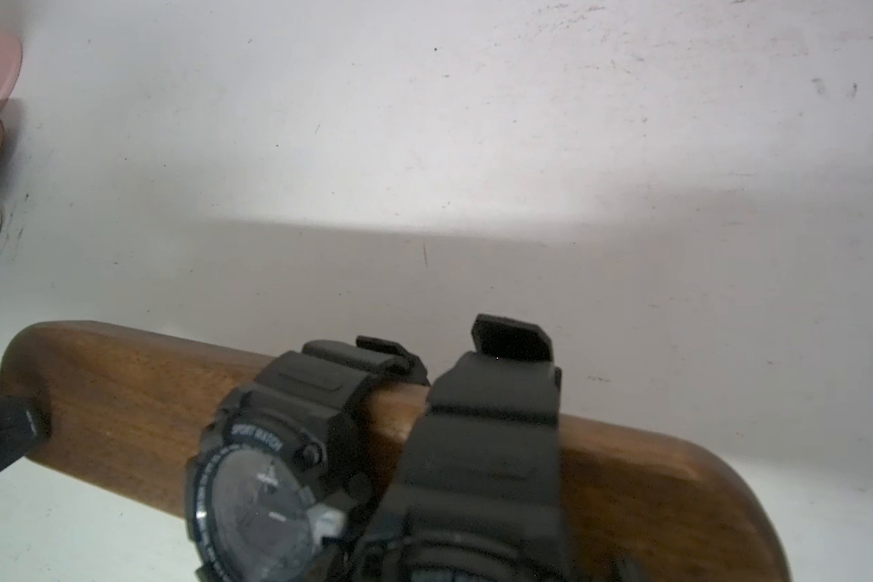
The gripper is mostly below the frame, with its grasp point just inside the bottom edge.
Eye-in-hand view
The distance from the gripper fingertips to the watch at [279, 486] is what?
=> Approx. 0.048 metres
